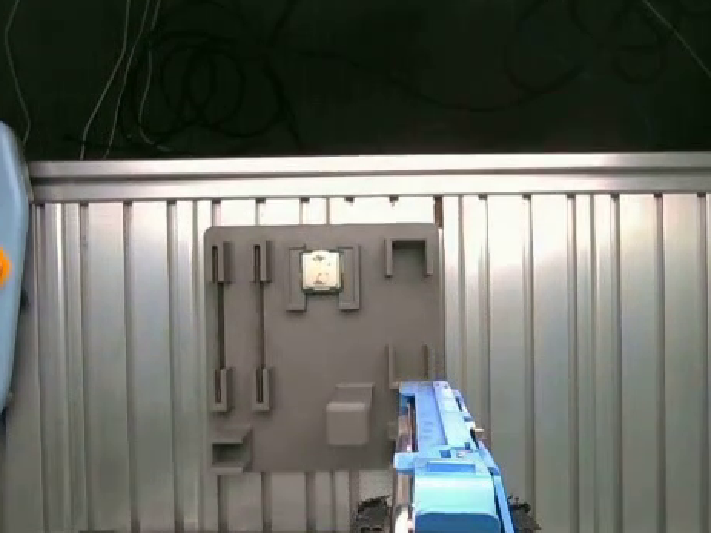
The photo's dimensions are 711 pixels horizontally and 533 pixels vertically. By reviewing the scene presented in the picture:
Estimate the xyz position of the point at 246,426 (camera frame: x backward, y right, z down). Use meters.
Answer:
(-0.531, -0.095, 0.140)

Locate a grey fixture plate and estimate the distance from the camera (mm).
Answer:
[318, 350], 537 mm

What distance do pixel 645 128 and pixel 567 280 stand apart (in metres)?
1.00

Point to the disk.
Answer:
[435,438]

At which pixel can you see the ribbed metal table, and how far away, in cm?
(641, 383), 52.7 cm

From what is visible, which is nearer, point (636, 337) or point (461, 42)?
point (636, 337)

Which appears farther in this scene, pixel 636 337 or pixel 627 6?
pixel 627 6

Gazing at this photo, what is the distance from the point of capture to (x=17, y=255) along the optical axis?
527mm

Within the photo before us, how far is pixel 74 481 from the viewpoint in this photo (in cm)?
55.5

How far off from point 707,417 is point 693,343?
6.8 centimetres

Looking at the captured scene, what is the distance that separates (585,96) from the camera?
1.37 m

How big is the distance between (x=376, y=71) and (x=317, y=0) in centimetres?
21.0

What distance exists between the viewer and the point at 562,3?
1.37 metres

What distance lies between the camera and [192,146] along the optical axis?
1440 mm

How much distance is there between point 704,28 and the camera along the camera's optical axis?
1349 mm

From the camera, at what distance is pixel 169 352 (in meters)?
0.55

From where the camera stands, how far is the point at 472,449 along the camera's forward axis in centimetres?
15.2

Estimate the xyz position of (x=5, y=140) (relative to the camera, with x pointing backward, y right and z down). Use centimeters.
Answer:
(-53.3, -29.3, -10.5)

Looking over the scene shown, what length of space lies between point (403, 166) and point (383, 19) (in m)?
0.97
